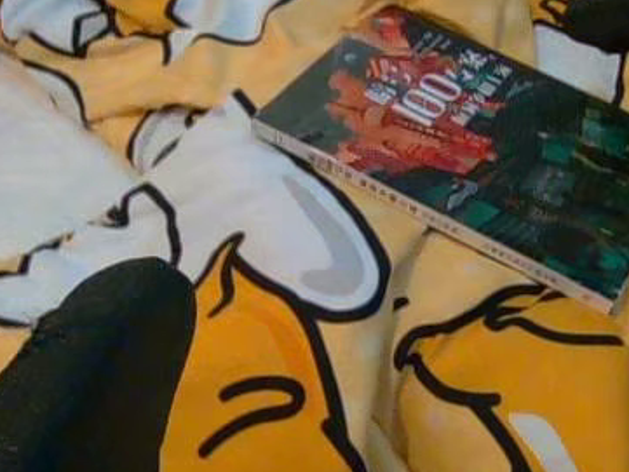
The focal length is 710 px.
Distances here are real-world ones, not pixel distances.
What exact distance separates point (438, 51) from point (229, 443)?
25.2 cm

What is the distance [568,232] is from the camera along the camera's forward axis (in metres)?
0.328

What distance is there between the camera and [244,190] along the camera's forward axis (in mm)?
356

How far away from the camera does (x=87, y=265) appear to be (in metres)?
0.372

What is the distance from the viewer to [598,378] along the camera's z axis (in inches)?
10.52

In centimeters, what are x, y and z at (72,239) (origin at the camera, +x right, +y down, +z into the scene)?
(-13.1, 0.2, 39.5)

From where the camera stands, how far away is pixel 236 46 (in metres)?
0.452

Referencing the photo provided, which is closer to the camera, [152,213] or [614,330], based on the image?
[614,330]

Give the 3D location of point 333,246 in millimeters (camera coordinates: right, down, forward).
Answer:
(9, 5, 316)

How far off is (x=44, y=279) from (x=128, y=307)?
30.7 cm

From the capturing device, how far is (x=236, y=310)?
0.310m

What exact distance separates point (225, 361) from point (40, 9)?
0.338 metres

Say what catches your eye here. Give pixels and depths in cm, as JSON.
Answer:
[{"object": "book", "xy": [473, 147], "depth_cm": 36.2}]

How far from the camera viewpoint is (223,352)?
29.9 centimetres

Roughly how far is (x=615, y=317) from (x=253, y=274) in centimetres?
15.9

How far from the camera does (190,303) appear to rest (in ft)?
0.348

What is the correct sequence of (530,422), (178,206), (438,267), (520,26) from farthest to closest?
(520,26), (178,206), (438,267), (530,422)

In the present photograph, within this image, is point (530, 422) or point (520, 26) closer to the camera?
point (530, 422)
